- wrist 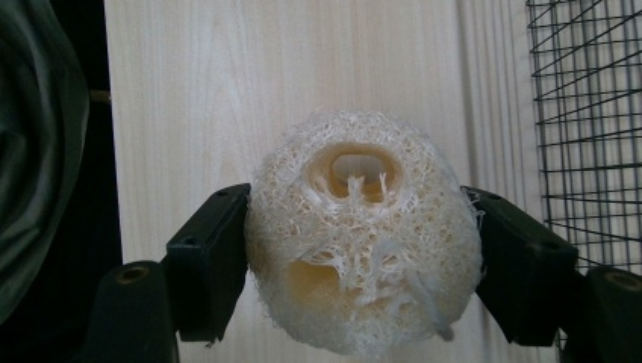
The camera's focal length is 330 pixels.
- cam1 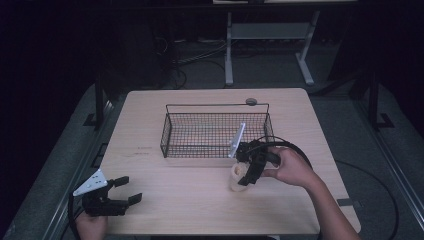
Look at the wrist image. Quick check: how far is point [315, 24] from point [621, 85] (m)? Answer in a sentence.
The direct distance between point [315, 24] and point [621, 85] works out to 0.169 m.
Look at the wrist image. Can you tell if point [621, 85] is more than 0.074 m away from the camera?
yep
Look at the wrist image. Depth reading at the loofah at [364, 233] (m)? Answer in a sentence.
The image puts the loofah at [364, 233] at a depth of 0.079 m.
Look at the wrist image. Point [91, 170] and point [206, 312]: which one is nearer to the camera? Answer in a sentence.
In the depth comparison of point [91, 170] and point [206, 312], the closer one is point [206, 312].
